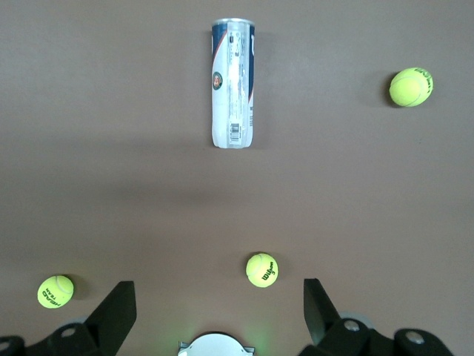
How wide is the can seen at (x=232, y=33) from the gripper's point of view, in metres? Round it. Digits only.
0.07
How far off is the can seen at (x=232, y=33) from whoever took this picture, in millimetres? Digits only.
459
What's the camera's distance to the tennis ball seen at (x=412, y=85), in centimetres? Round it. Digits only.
49
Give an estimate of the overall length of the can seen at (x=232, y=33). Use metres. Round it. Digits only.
0.21
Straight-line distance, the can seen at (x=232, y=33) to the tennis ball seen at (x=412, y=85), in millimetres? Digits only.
319
